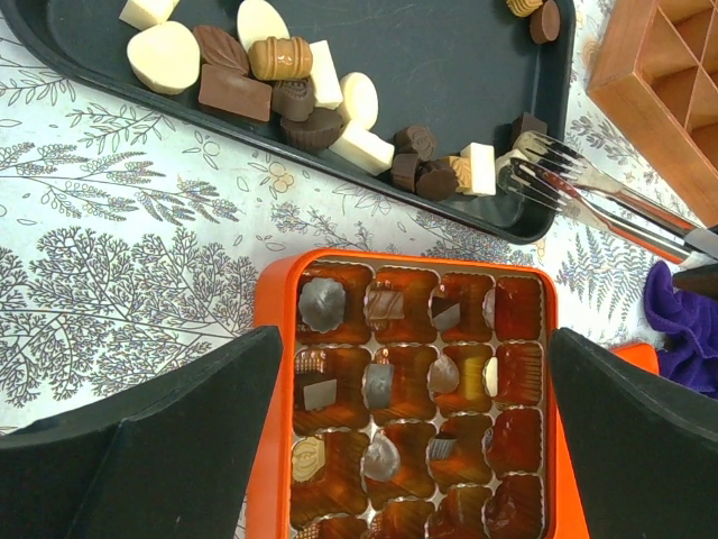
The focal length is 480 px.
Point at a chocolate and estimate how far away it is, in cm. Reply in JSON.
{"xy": [232, 94], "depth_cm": 25.1}
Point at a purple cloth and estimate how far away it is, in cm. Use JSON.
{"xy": [715, 359], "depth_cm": 48.6}
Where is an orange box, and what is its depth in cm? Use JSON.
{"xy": [275, 294], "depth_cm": 23.7}
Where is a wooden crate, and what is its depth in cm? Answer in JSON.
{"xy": [672, 70], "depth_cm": 48.9}
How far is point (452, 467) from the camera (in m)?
0.30
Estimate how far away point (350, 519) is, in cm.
25.0
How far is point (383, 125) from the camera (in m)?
0.32
